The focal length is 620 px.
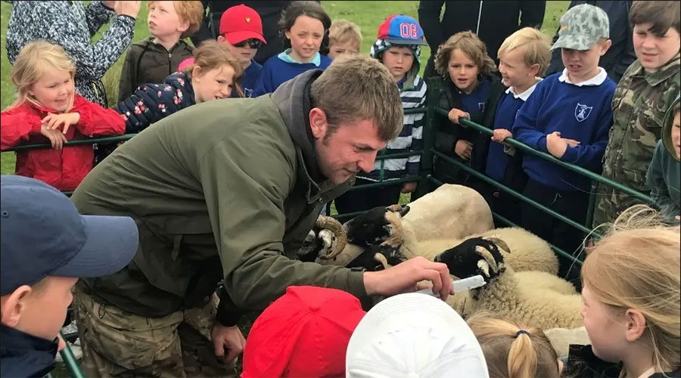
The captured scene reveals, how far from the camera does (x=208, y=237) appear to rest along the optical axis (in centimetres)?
236

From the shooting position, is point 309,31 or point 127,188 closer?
point 127,188

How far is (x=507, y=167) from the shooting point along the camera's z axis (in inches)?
163

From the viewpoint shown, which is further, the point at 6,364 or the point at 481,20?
the point at 481,20

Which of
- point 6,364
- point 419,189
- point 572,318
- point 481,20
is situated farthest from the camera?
point 481,20

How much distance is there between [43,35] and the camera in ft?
10.2

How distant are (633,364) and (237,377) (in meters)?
1.95

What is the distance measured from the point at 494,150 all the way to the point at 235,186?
2647 millimetres

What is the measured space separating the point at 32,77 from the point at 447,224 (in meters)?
2.56

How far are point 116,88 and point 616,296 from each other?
14.3 ft

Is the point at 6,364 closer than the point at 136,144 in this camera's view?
Yes

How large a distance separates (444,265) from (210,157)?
868mm

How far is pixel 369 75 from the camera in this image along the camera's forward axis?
7.31 feet

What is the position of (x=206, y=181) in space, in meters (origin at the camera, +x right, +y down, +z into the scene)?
(-0.45, -0.02, 2.09)

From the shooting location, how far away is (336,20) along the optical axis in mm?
5977

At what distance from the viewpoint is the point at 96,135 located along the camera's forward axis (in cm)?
340

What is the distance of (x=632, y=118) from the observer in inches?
131

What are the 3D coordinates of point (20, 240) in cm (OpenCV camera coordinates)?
(-62, 10, 122)

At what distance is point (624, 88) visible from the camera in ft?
11.3

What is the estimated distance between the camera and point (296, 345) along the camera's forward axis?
1750mm

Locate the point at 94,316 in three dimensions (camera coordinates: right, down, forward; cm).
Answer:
(-99, 51, 251)

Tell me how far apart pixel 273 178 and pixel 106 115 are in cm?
172

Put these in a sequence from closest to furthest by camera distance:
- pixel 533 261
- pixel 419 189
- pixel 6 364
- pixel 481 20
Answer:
pixel 6 364
pixel 533 261
pixel 419 189
pixel 481 20
